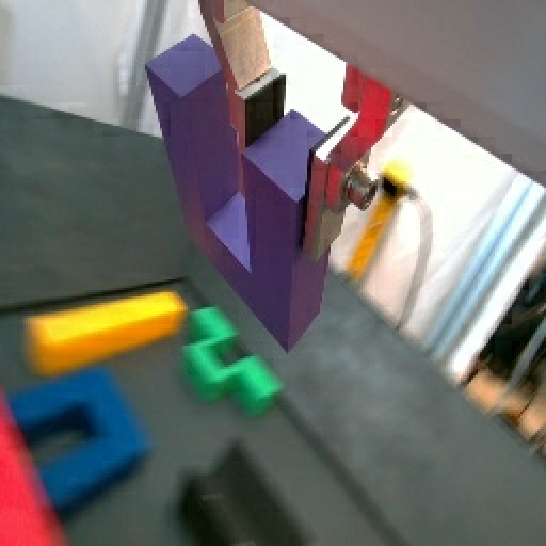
Question: Depth to the point at (480, 278), please. I need it in mm. Leave out the unit.
Answer: 542

Question: Need the closer of the point at (92, 342) and the point at (320, 397) to the camera.
Answer: point at (92, 342)

Question: distance camera the point at (421, 318)
I need it in mm. Leave out the unit.
Answer: 616

Question: I want to know how far the point at (521, 152) is from the point at (86, 24). I need it in mm. Leave out the unit.
Answer: 1093

Question: Of the point at (86, 24) and the point at (451, 107), which lies nearer to the camera?
Answer: point at (451, 107)

Question: Find the depth of the point at (521, 152). I need it in mm. Leave out the unit.
Answer: 64

Question: Let me check the distance from the point at (92, 342) to the point at (480, 278). I need it in mm. Leave out the unit.
Answer: 584

